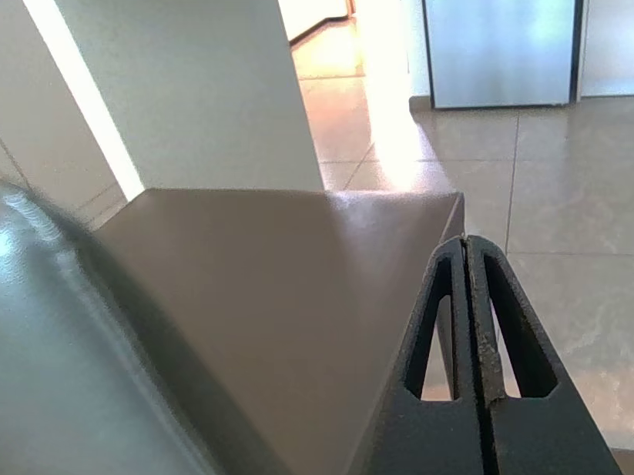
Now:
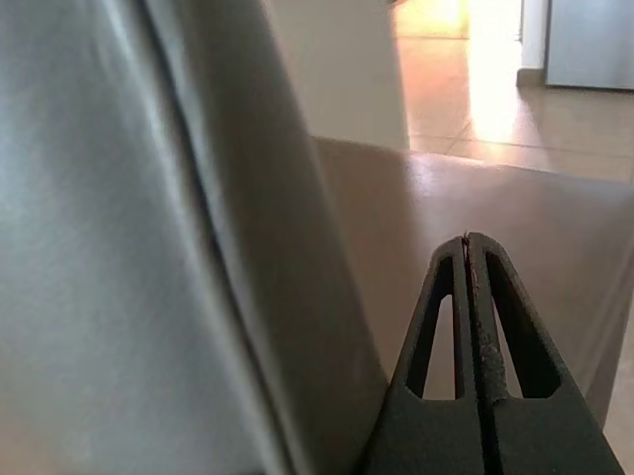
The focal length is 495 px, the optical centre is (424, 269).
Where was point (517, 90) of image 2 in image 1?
[411, 115]
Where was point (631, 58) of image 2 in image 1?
[502, 80]
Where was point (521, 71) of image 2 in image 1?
[412, 99]
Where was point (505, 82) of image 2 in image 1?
[401, 110]
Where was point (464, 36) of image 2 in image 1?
[360, 73]
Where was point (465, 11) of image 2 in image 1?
[359, 52]
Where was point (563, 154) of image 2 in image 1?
[456, 164]
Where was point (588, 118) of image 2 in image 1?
[474, 132]
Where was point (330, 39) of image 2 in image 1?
[244, 77]
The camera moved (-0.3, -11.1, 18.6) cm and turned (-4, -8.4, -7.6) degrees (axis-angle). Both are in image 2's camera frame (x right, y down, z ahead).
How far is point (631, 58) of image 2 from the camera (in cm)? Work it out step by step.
In image 1: (502, 80)
Lens distortion: small
With the camera's turn undone = (502, 80) rotated by (4, 8.4, 7.6) degrees = (611, 49)
Disparity in x = 611 - 631 = -20 px
Pixels from centre = 611 - 424 = 187 px
Depth = (focal length * move right - pixels from centre * move ahead) / disparity = (495 * (-0.3) - 187 * 18.6) / (-20) = (-148.5 - 3478.2) / (-20) = -3626.7 / (-20) = 181.3 cm
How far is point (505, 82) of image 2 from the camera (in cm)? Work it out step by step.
In image 1: (401, 110)
Lens distortion: small
With the camera's turn undone = (401, 110) rotated by (4, 8.4, 7.6) degrees = (498, 73)
Disparity in y = 73 - 82 = -9 px, too small to triangulate
Depth by eye ~ 206.7 cm
